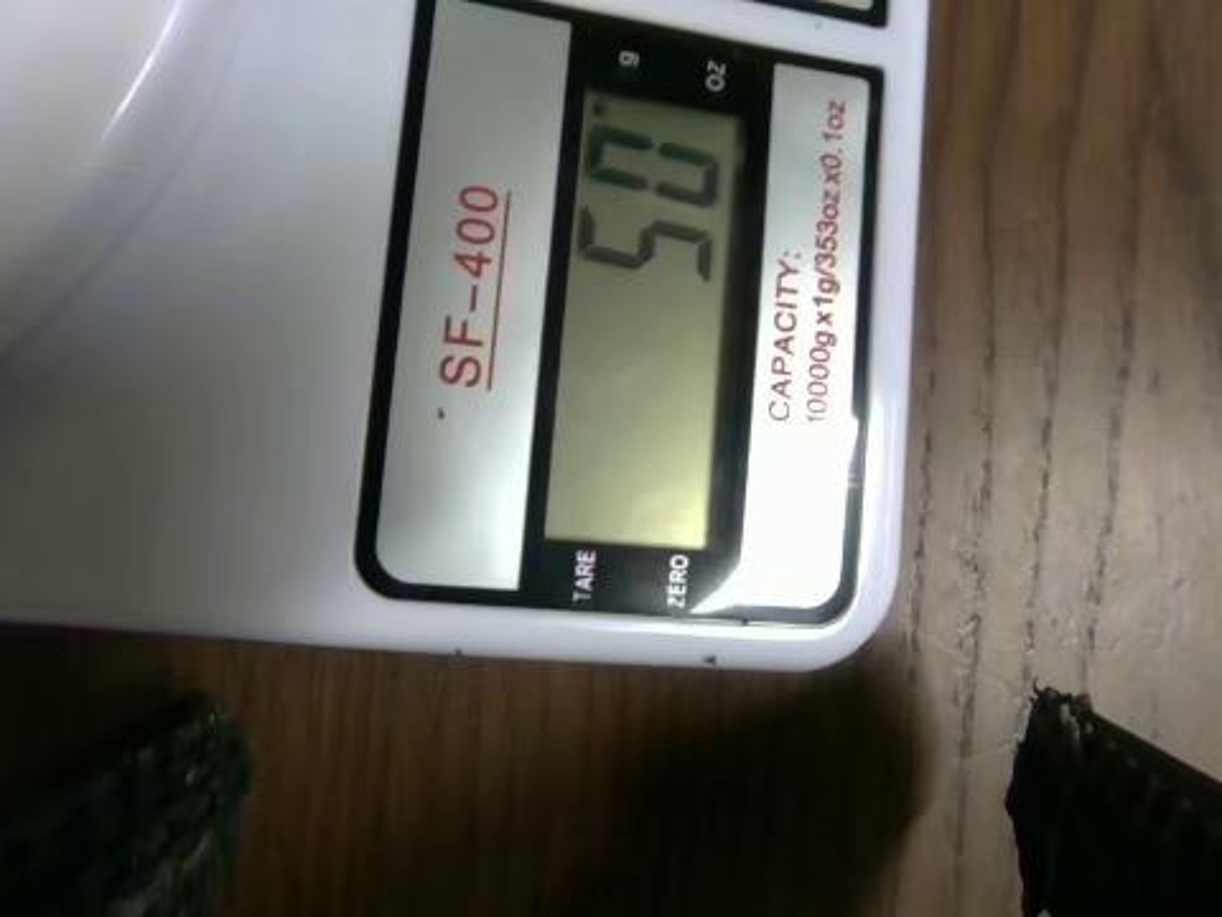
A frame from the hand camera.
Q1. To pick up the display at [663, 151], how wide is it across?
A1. Around 1.9 cm across.

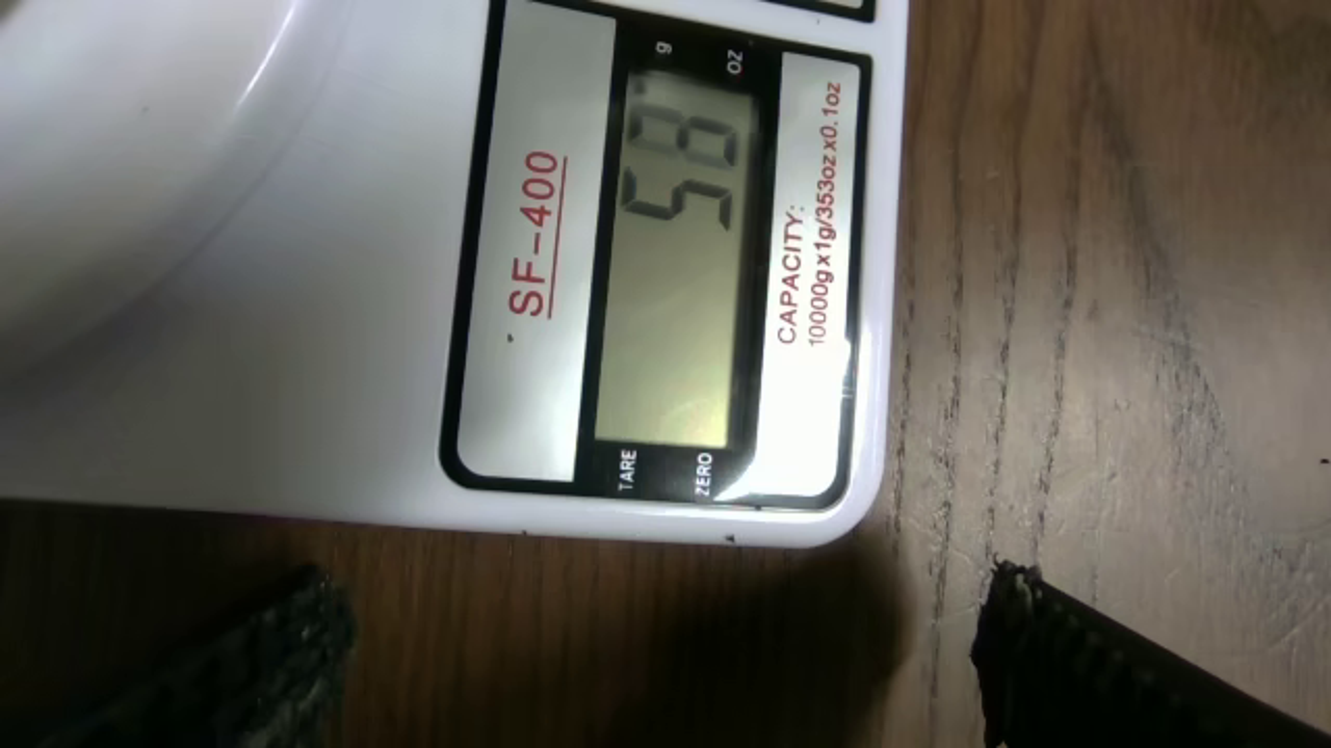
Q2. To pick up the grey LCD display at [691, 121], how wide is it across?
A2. Around 1.8 cm across.

